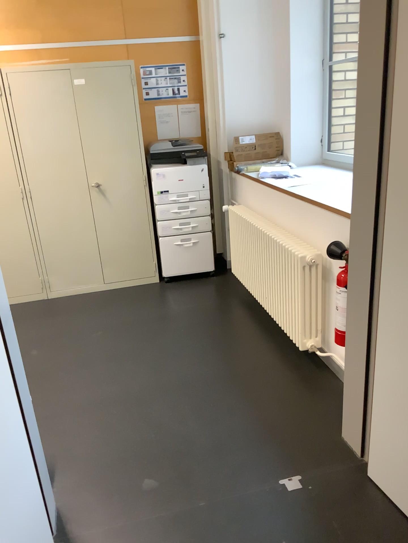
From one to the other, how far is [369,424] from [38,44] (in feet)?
12.6

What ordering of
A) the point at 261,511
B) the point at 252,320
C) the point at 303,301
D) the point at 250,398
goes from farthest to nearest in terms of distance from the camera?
the point at 252,320 → the point at 303,301 → the point at 250,398 → the point at 261,511

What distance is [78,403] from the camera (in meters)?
2.50

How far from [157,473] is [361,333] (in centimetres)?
106

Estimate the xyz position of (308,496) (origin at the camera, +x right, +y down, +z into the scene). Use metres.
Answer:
(0.42, 0.92, 1.80)

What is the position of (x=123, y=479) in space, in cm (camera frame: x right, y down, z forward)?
(-35, 93, 195)

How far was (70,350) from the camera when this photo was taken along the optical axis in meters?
3.09

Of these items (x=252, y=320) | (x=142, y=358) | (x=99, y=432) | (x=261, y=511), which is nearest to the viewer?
(x=261, y=511)

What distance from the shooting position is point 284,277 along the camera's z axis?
109 inches

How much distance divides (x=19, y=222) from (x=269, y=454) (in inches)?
111

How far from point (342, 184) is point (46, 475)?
7.77 ft

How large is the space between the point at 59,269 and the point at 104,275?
39cm

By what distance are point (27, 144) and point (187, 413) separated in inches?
98.9

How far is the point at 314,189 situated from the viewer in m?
2.92

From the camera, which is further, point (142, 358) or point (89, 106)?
point (89, 106)

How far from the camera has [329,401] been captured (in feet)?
7.73

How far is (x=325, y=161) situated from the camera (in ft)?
13.1

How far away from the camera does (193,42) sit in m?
4.13

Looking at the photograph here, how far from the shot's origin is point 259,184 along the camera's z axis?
333cm

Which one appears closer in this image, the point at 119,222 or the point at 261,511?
the point at 261,511

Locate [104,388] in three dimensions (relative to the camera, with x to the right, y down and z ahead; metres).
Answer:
(-0.58, 0.72, 2.63)

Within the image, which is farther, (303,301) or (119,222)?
(119,222)

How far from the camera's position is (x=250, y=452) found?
206cm
